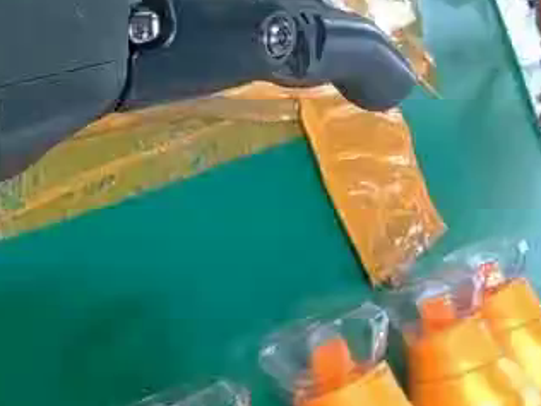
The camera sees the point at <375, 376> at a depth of 12.7 inches.
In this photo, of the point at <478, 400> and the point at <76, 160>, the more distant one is the point at <478, 400>.
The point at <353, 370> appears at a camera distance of 12.5 inches.
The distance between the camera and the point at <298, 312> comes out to 14.9 inches.
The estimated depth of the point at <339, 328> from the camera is 12.7 inches.
